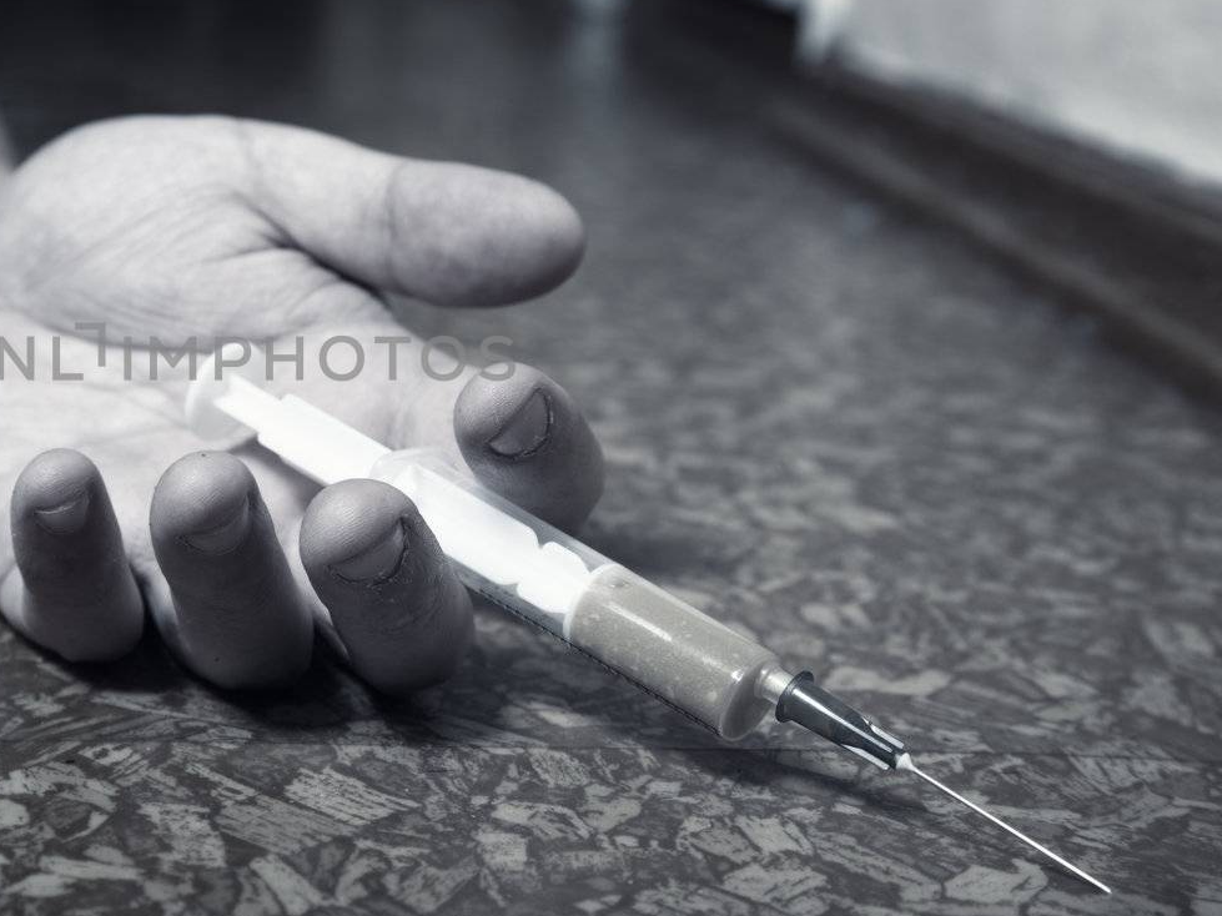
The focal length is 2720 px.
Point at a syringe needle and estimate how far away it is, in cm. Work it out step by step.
Position in the image: (1005, 825)
Endpoints: (903, 761), (1109, 891)
Apparent size = √((1109 - 903)² + (891 - 761)²) = 244 px
Actual size ≈ 3.6 cm
Distance = focal length · actual size / apparent size = 2720 · 3.6 / 244 = 40.1 cm
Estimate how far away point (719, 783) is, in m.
0.430
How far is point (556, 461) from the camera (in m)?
0.438
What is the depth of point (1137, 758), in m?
0.443
